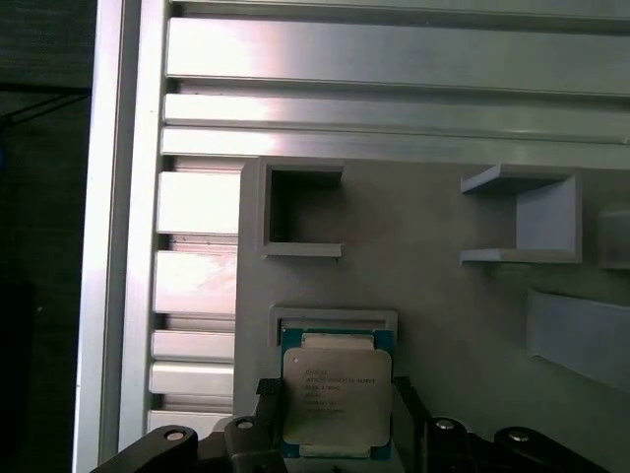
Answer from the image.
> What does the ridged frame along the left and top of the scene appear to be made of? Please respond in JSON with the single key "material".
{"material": "metal"}
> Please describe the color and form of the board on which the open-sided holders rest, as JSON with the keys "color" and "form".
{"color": "gray", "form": "flat"}
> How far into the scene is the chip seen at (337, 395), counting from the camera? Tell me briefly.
Close to 15.1 centimeters.
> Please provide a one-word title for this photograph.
Gripping
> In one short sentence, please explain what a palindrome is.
A palindrome is a word or phrase that reads the same forwards and backwards.
